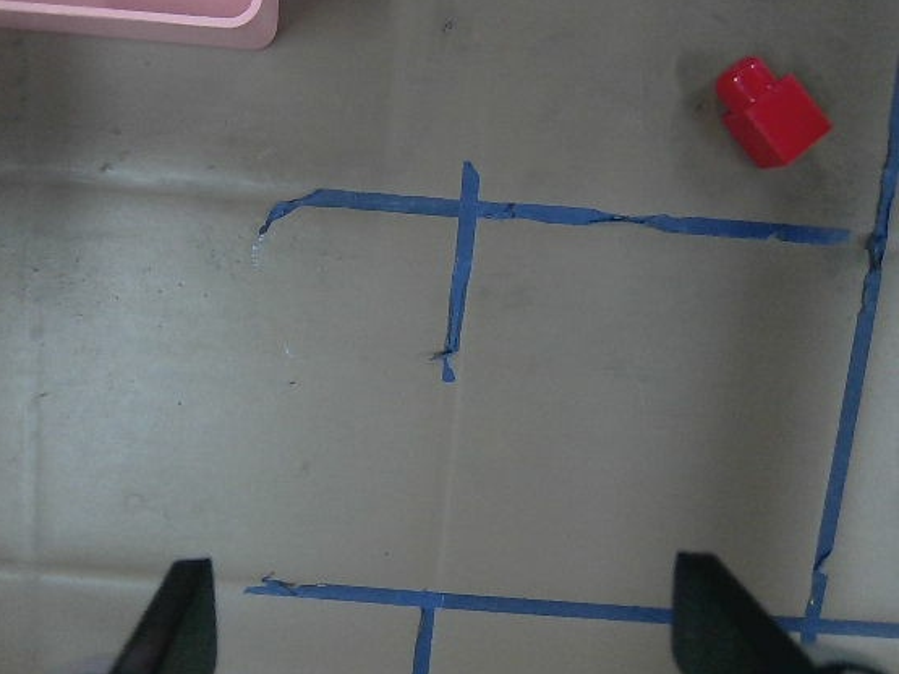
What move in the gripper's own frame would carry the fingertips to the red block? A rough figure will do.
right: 0.19m, then up: 0.13m, then forward: 0.25m

